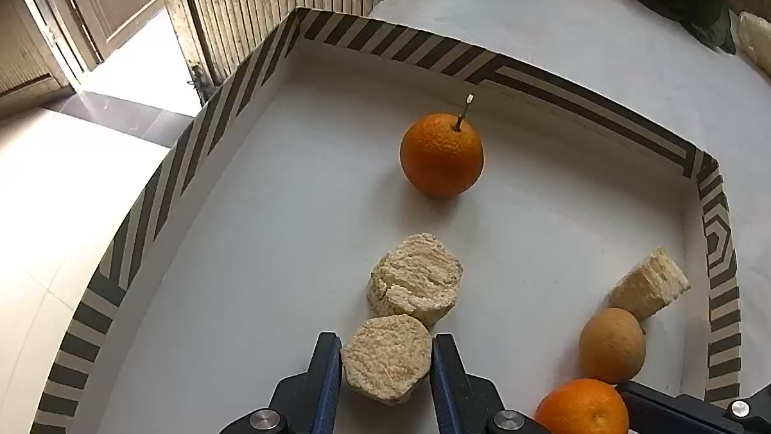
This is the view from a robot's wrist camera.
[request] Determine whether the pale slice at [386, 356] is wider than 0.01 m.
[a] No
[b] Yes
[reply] b
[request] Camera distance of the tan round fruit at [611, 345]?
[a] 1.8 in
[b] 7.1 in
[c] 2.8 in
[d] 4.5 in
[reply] d
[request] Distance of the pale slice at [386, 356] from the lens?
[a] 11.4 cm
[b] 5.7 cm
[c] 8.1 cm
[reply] a
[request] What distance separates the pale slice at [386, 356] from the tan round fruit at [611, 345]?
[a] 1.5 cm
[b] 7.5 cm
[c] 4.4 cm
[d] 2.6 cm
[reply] b
